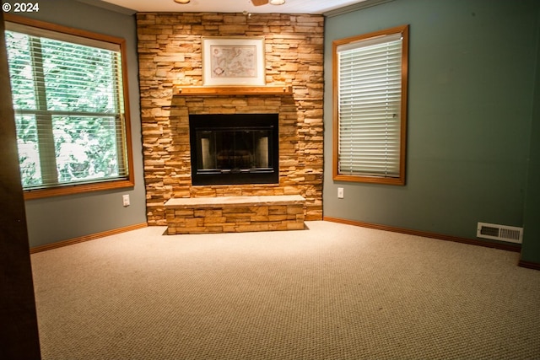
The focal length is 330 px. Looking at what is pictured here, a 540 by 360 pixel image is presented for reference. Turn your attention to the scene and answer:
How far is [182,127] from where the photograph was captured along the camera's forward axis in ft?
13.5

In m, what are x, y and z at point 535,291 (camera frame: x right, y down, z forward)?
(1.84, 0.77, 2.28)

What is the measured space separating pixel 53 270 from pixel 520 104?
14.3 ft

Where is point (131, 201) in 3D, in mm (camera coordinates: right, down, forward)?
(-1719, 272, 4059)

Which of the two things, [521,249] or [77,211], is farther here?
[77,211]

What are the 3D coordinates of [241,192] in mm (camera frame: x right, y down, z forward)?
(-366, 164, 4238)

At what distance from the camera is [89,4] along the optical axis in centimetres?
357

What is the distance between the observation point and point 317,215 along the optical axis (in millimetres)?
4375

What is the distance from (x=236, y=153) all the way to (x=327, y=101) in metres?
1.35

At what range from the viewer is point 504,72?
9.85 ft

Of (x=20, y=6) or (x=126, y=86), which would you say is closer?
(x=20, y=6)

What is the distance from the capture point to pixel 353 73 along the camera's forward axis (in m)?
3.96

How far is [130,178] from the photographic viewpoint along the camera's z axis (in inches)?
158

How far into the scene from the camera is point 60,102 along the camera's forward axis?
3.43 meters

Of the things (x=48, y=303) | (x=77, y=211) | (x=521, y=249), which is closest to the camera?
(x=48, y=303)

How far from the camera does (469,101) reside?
3.21m

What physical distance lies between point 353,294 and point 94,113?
3315 mm

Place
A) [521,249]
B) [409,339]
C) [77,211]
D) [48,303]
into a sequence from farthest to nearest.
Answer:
[77,211]
[521,249]
[48,303]
[409,339]

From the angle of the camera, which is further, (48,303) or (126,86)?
(126,86)

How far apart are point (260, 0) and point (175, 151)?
2073 mm

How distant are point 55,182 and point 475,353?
12.6 feet

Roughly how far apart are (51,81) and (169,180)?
161 cm

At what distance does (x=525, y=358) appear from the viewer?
1593 millimetres
